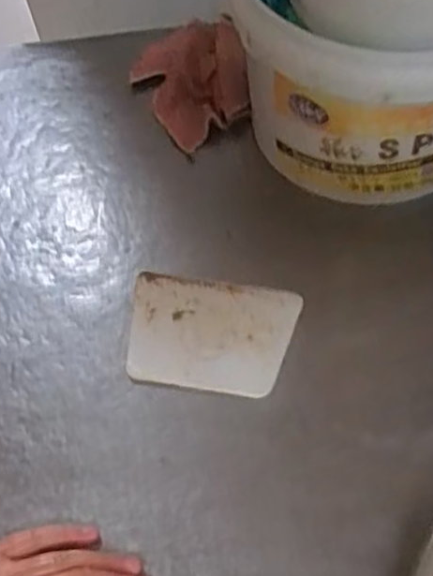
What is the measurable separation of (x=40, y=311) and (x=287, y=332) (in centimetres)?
19.5

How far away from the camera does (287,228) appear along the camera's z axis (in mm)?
580

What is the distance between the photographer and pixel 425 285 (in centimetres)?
53.8

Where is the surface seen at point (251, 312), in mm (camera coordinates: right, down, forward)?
(27, 20, 526)

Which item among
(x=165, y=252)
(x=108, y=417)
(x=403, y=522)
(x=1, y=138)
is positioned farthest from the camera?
(x=1, y=138)

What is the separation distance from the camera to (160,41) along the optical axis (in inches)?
26.33

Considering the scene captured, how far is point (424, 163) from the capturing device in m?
0.54

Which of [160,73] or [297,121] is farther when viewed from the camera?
[160,73]

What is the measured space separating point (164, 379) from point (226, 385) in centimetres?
4.6

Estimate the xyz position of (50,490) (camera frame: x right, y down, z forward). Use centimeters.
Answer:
(-11.5, 14.1, 46.3)

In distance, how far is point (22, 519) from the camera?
1.491 ft

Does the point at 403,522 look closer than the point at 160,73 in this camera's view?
Yes

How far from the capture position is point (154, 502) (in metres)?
0.46

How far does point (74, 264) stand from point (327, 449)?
257mm

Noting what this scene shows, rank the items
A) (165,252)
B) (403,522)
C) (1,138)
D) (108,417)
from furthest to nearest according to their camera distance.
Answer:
(1,138), (165,252), (108,417), (403,522)

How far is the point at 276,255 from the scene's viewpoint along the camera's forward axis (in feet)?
1.87

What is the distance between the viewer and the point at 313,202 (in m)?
0.59

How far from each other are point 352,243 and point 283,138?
4.04 inches

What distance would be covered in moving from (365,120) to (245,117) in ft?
0.53

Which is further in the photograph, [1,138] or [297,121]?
[1,138]

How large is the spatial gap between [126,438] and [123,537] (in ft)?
0.23

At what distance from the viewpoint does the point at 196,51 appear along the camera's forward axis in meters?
0.64

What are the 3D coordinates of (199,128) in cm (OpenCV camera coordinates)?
(-1.5, -13.9, 62.3)
